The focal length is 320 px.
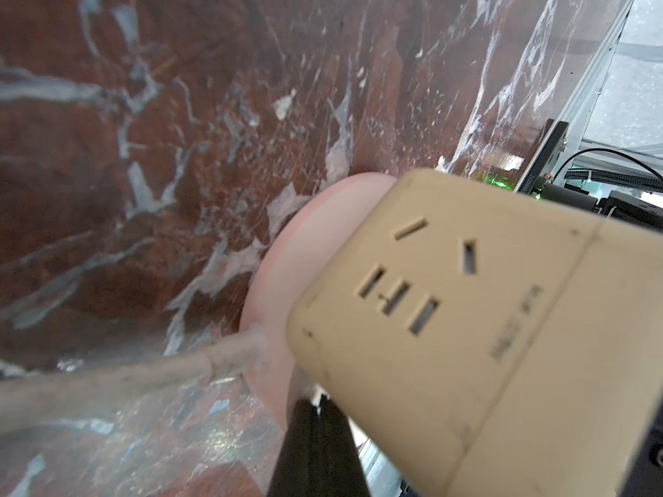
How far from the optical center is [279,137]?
0.087 m

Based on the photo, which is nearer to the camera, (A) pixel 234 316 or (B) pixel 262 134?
(B) pixel 262 134

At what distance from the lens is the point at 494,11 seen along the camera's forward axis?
15.4cm

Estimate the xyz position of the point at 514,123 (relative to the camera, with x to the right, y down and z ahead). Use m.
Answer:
(0.142, -0.092, 0.256)

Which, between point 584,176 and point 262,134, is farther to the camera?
point 584,176

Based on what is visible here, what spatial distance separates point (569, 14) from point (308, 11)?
0.277 metres

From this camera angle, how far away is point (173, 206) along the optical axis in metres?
0.072

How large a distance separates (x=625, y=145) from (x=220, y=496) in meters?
0.804

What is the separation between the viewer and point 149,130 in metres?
0.062

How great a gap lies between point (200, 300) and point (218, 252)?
0.014 metres

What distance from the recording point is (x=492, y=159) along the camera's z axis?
0.250 metres

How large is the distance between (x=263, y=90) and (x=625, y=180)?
0.725 meters

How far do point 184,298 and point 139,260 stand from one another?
1.8 centimetres

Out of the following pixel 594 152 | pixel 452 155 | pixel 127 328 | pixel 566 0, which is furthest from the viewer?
pixel 594 152

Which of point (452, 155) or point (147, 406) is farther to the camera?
point (452, 155)

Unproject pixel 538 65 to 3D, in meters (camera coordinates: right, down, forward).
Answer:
(0.155, -0.129, 0.244)

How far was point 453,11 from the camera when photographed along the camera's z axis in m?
0.127

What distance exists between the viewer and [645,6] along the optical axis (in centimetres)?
44.2

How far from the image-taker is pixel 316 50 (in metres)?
0.085

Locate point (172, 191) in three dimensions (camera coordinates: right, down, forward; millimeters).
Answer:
(-36, -12, 71)

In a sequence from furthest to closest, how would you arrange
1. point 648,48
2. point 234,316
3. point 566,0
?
point 648,48 → point 566,0 → point 234,316

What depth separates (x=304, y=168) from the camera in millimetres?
100

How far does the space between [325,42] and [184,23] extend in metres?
0.040
